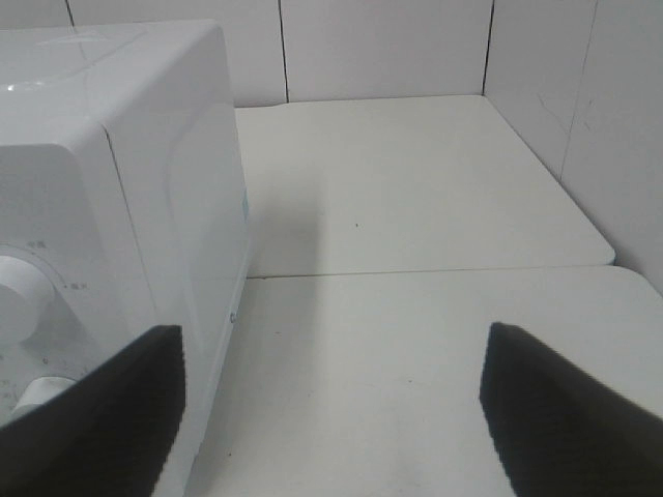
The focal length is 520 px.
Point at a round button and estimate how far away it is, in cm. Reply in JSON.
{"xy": [26, 289], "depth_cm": 22.3}
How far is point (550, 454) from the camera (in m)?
0.090
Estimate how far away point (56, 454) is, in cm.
6.9
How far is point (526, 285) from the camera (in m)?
0.516
